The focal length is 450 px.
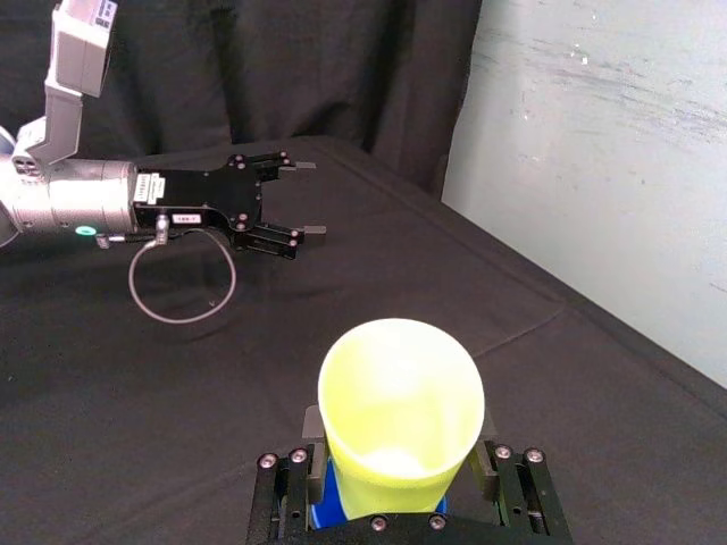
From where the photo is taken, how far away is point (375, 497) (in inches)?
5.94

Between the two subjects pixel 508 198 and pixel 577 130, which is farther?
pixel 508 198

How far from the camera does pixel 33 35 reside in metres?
0.625

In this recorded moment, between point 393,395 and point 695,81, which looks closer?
point 393,395

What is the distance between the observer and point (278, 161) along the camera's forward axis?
408 mm

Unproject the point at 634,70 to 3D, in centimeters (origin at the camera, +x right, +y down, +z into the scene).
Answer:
(38.4, -30.1, 63.9)

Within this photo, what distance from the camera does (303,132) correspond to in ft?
2.782

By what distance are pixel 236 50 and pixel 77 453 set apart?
0.657m

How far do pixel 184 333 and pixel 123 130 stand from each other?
1.599 ft

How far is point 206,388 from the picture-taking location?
359 millimetres

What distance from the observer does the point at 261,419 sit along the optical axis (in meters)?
0.339

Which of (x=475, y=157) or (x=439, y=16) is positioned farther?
(x=475, y=157)

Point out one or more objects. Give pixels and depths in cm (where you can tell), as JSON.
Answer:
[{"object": "blue cup", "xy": [327, 500]}, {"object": "yellow-green cup", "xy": [397, 409], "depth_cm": 18.4}]

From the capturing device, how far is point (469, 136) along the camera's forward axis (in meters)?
0.953

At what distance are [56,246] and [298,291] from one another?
0.941 ft

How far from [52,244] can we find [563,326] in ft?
1.855

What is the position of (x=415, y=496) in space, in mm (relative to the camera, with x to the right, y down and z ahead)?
(16, 72, 148)

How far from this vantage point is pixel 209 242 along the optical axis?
530mm
